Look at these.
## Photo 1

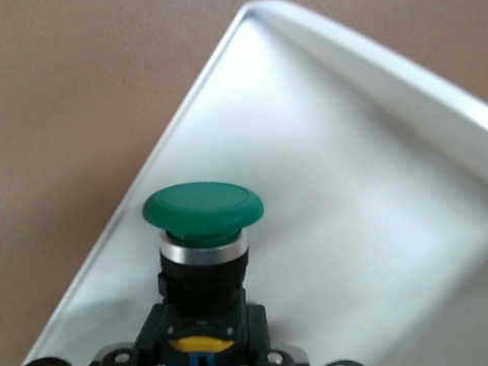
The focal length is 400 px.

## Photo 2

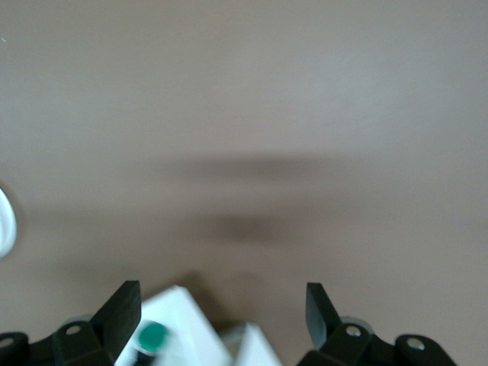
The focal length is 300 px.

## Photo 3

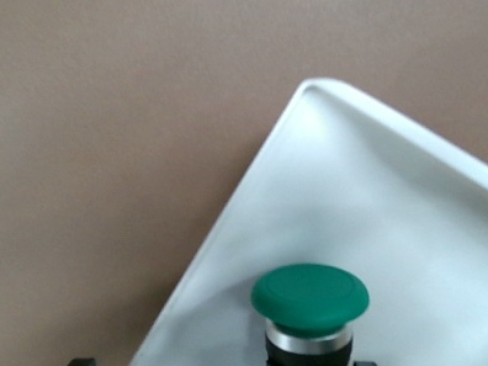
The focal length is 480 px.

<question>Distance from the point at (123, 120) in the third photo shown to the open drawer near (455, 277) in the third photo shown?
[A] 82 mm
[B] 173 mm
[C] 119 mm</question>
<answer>[B] 173 mm</answer>
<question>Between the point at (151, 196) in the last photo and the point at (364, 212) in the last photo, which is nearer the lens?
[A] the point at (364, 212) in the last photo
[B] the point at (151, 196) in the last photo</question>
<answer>[A] the point at (364, 212) in the last photo</answer>
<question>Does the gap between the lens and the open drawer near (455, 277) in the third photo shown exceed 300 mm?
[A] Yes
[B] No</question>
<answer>[B] No</answer>
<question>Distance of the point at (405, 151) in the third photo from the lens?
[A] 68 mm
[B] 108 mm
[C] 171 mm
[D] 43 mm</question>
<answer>[C] 171 mm</answer>
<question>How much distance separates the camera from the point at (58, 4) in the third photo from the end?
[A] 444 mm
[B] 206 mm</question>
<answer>[B] 206 mm</answer>
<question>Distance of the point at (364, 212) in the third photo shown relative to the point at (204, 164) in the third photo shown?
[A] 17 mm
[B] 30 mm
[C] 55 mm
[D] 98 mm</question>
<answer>[D] 98 mm</answer>
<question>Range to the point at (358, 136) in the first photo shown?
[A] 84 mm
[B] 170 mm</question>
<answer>[B] 170 mm</answer>
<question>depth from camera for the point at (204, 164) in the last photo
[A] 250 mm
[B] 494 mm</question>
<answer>[A] 250 mm</answer>
